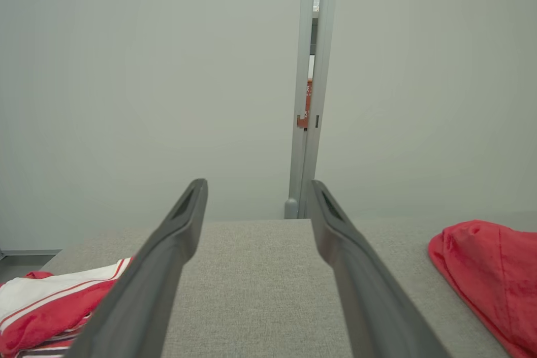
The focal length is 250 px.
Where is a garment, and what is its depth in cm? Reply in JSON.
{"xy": [510, 274], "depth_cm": 22.7}
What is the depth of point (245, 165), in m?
0.713
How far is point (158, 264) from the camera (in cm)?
6.8
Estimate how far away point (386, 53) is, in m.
0.621
